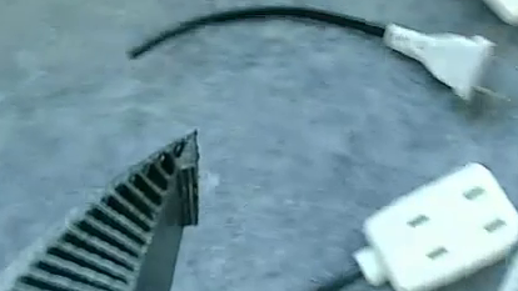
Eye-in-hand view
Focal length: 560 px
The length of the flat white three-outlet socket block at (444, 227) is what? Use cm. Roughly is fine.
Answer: 6 cm or so.
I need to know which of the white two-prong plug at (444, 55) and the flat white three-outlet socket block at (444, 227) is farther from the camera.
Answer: The white two-prong plug is the farther one.
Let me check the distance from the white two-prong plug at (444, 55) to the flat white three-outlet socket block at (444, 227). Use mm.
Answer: Straight line: 72 mm.
